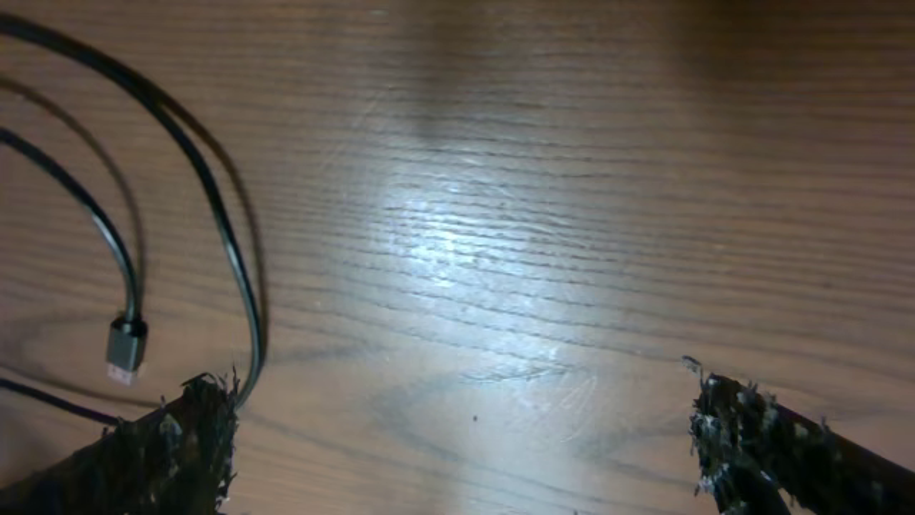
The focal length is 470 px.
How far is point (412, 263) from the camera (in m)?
0.178
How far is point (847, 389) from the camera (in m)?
0.171
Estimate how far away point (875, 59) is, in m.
0.123
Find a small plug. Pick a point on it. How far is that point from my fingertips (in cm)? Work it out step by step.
Where the fingertips would meet: at (452, 426), depth ~ 9.5 cm
Small plug: at (129, 331), depth ~ 21.6 cm
Ahead = object depth - fingertip depth = 21.6 - 9.5 = 12.1 cm
Right of the fingertips ~ -15.2 cm
Down from the fingertips ~ 0.1 cm
Distance = sqrt(ahead**2 + right**2 + down**2) = sqrt(12.1**2 + (-15.2)**2 + 0.1**2) = 19.4 cm
